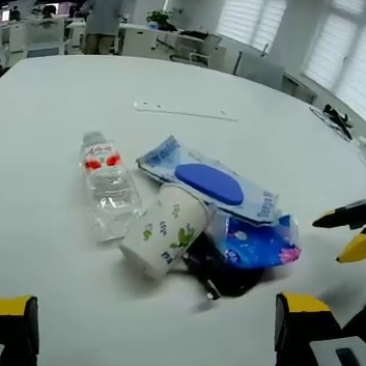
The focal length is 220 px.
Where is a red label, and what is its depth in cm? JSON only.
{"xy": [102, 162], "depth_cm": 25.5}
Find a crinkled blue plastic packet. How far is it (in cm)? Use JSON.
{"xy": [255, 240], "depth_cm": 26.1}
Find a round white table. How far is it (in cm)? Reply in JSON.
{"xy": [25, 265], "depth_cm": 20.8}
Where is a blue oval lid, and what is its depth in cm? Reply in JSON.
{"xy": [209, 185], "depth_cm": 30.8}
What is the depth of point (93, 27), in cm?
195.7
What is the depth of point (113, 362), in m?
0.166
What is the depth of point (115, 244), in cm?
25.2
